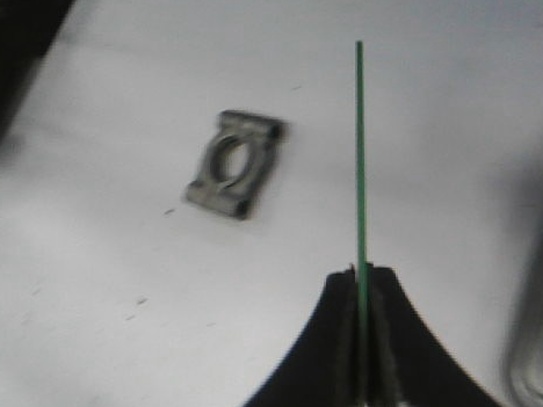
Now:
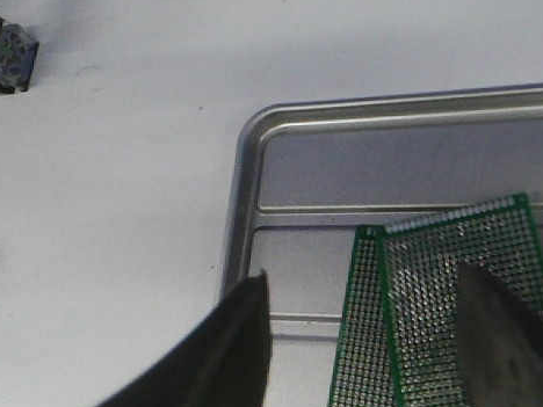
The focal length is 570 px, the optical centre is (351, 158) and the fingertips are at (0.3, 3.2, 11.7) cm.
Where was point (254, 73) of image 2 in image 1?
out of view
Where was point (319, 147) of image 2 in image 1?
out of view
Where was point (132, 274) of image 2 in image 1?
[438, 192]
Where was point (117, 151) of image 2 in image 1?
[439, 58]
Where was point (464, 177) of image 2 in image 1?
out of view
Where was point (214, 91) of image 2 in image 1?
out of view
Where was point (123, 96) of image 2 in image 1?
[452, 0]
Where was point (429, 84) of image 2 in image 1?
out of view
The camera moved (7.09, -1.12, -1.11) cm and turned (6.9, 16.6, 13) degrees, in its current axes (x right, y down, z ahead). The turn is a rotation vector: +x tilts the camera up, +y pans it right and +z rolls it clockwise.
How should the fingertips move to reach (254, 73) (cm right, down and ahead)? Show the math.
Same point in image 1: out of view, so can't triangulate
Estimated depth ≈ 28.3 cm
Right of the camera = (x - centre x) · depth / focal length = (254 - 351) · 28.3 / 570 = -4.8 cm
Down from the camera = (y - centre y) · depth / focal length = (73 - 158) · 28.3 / 570 = -4.2 cm
From the fingertips = (right, down, depth) - fingertips = (-4.8, -4.2, 28.3) - (0.3, 3.2, 11.7) = (-5.1, -7.4, 16.6) cm
Between the fingers? no
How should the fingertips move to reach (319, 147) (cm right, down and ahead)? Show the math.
Same point in image 1: out of view, so can't triangulate
Estimated depth ≈ 25.5 cm
Right of the camera = (x - centre x) · depth / focal length = (319 - 351) · 25.5 / 570 = -1.4 cm
Down from the camera = (y - centre y) · depth / focal length = (147 - 158) · 25.5 / 570 = -0.5 cm
From the fingertips = (right, down, depth) - fingertips = (-1.4, -0.5, 25.5) - (0.3, 3.2, 11.7) = (-1.7, -3.7, 13.8) cm
Between the fingers? no
